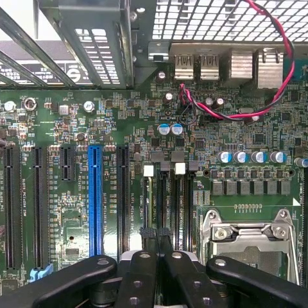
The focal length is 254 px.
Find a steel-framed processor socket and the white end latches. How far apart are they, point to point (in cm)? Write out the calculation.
Steel-framed processor socket: pixel (251, 241), depth ≈ 18.7 cm
White end latches: pixel (148, 170), depth ≈ 17.4 cm
Offset in the image plane ≈ 9.5 cm
Depth offset = 18.7 - 17.4 = 1.3 cm
Distance = sqrt(offset in the image plane^2 + depth offset^2) = sqrt(9.5^2 + 1.3^2) = 9.6 cm
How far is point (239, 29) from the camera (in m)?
0.139
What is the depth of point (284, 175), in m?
0.195
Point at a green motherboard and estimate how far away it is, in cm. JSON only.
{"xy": [249, 127], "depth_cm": 19.3}
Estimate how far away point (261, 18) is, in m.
0.126
